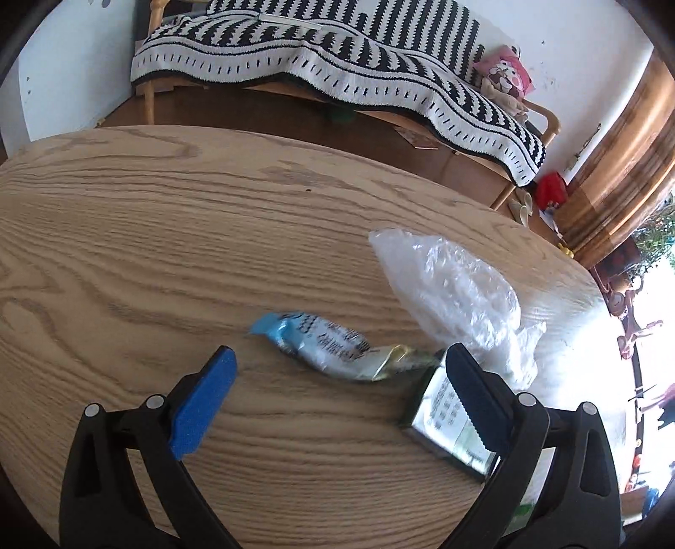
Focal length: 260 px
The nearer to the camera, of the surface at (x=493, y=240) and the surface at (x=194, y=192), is the surface at (x=194, y=192).
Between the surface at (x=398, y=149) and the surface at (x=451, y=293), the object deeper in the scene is the surface at (x=398, y=149).
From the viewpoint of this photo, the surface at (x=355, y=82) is 62.6cm away.
